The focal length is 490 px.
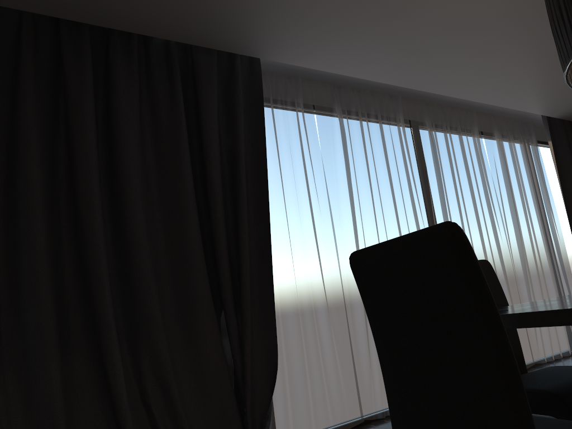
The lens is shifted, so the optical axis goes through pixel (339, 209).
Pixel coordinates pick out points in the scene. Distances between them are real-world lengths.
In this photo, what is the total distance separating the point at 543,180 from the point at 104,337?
4912 mm

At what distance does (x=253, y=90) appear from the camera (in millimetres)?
3447

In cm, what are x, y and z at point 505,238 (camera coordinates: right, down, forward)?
(171, 30, 506)

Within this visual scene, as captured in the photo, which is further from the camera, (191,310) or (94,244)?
(191,310)

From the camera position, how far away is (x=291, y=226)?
3.60 metres

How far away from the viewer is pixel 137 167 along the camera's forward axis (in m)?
2.79

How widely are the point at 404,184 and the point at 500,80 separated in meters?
1.18

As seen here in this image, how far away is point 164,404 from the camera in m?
2.59

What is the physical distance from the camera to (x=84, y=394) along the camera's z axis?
2.37 meters

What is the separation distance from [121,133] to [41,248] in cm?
77

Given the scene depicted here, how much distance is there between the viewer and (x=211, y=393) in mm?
2789

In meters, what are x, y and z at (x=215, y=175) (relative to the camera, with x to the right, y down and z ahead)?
(-0.78, -0.22, 3.07)

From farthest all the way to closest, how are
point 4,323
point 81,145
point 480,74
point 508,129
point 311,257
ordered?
point 508,129, point 480,74, point 311,257, point 81,145, point 4,323

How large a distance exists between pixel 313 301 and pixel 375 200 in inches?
42.1

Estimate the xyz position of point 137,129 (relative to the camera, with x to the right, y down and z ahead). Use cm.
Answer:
(-118, -46, 286)

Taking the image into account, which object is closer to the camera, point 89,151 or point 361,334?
point 89,151

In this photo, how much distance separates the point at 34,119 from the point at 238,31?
1185mm

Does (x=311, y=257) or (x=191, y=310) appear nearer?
(x=191, y=310)

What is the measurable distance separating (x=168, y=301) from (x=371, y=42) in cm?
205

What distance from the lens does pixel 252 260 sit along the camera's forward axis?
3196 mm

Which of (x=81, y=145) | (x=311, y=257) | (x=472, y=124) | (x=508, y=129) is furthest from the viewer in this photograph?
(x=508, y=129)

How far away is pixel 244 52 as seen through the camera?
10.2 ft

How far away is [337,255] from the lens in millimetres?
3734
